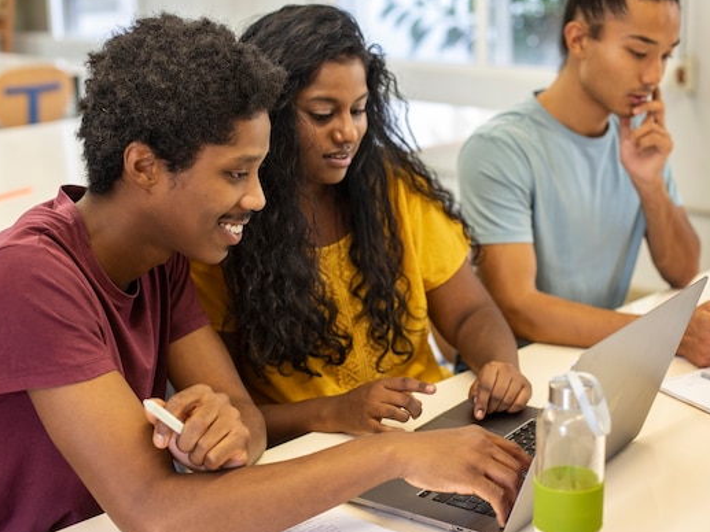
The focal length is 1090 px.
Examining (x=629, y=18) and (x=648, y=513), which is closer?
(x=648, y=513)

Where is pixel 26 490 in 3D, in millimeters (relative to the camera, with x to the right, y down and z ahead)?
(-380, 260, 1272)

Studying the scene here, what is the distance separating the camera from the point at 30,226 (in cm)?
122

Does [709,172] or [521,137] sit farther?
[709,172]

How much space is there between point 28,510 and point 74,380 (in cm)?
24

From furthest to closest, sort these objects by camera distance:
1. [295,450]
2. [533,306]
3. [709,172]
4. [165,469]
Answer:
[709,172]
[533,306]
[295,450]
[165,469]

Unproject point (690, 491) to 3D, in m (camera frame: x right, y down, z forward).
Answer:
(0.38, 0.26, 1.24)

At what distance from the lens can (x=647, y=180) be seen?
6.83 feet

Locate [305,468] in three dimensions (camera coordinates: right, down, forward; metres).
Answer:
(-0.05, 0.21, 1.16)

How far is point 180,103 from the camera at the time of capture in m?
1.20

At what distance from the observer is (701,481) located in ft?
4.14

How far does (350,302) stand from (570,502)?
838mm

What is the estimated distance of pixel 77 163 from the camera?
3.10 meters

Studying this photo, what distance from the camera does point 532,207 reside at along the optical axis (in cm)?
204

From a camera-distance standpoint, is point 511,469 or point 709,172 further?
point 709,172

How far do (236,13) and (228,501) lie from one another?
462 cm

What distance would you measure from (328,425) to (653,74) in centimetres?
100

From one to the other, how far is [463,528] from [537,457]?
223mm

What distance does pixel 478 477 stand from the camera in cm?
114

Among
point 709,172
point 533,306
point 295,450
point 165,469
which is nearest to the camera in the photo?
point 165,469

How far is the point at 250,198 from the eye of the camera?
1261 mm

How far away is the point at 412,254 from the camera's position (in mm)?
1751

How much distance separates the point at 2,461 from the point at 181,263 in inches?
13.8
